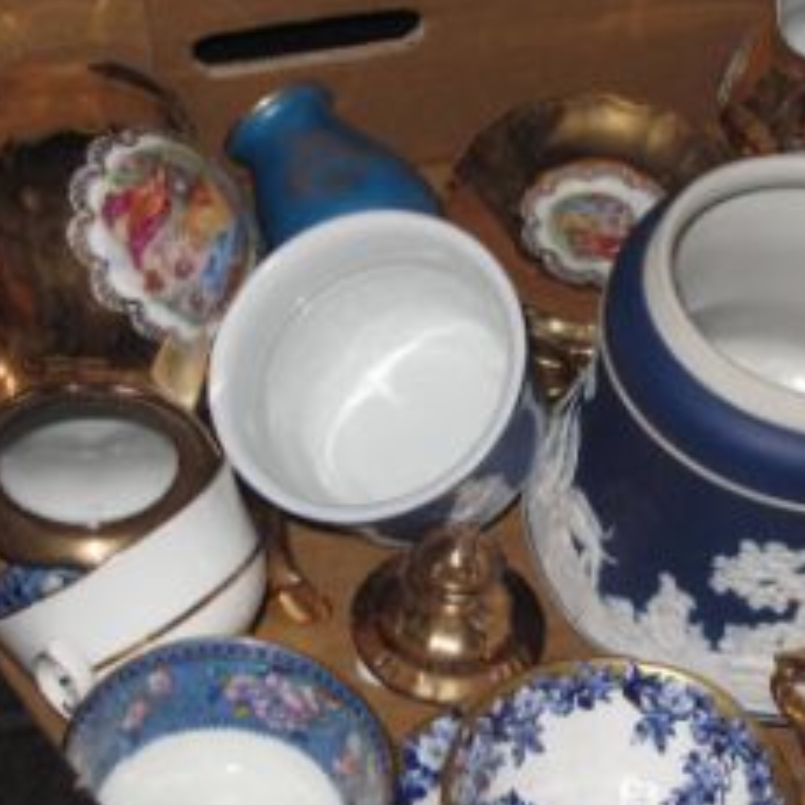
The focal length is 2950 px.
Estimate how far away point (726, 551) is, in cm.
82.9
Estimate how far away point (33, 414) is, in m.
0.85
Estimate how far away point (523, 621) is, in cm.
89.3
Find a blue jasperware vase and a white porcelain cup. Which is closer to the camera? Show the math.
Blue jasperware vase: pixel (785, 428), depth ≈ 79.6 cm
White porcelain cup: pixel (376, 379), depth ≈ 91.3 cm
Comparison: 79.6 < 91.3
Answer: blue jasperware vase
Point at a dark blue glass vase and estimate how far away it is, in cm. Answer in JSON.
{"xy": [320, 166], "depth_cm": 91.2}
